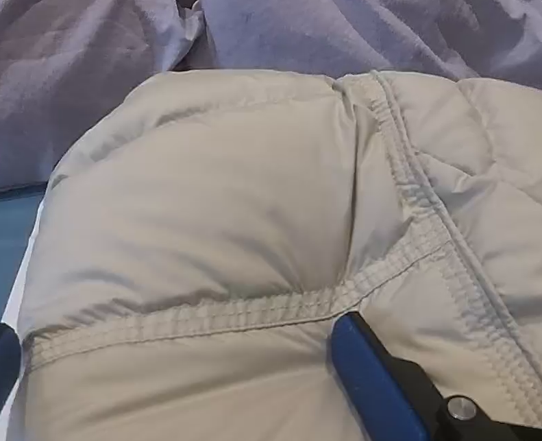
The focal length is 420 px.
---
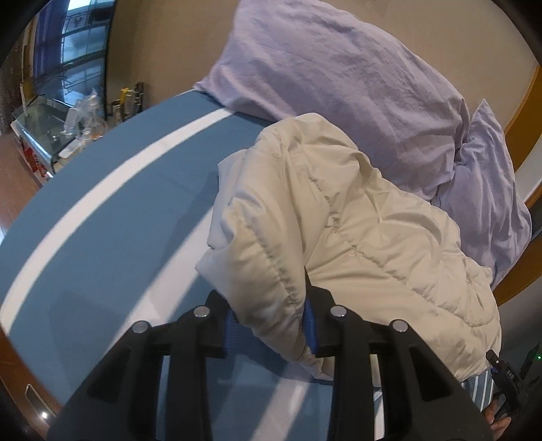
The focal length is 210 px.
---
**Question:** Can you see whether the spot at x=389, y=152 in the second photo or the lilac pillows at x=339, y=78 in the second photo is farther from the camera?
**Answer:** spot at x=389, y=152 in the second photo

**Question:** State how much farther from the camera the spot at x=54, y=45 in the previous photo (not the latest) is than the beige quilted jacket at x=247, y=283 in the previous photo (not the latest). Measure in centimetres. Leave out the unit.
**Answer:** 17

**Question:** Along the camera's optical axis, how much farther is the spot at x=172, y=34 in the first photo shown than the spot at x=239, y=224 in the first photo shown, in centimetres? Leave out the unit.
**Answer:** 21

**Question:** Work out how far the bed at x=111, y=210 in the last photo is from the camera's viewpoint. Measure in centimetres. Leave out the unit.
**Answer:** 17

